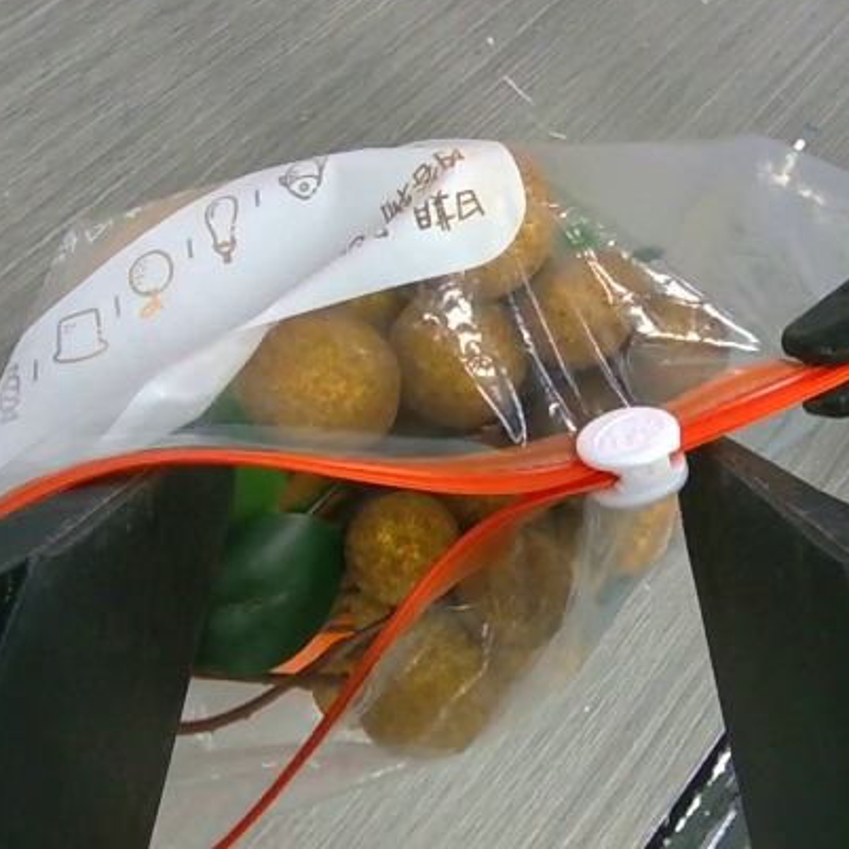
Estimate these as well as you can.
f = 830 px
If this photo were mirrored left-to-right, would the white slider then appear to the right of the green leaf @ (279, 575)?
No.
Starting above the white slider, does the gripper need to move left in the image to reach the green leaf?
Yes.
